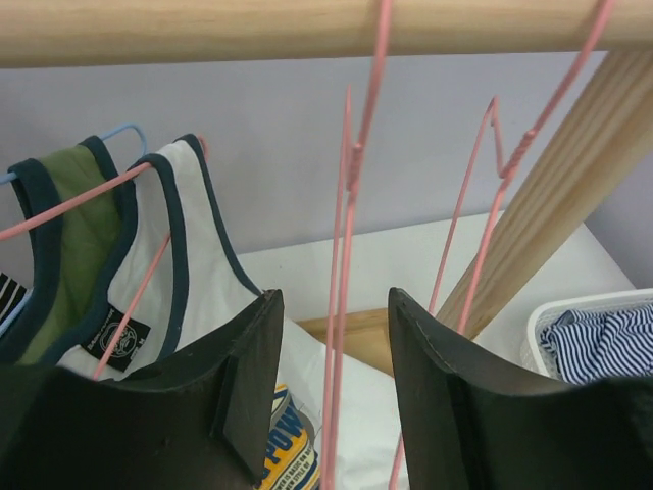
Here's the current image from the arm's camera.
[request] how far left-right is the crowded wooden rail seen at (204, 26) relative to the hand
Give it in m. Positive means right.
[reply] -0.04
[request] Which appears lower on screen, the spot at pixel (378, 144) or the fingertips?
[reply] The fingertips.
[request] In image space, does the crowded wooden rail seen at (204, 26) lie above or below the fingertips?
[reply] Above.
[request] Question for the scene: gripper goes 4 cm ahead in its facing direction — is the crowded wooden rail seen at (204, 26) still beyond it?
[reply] Yes.
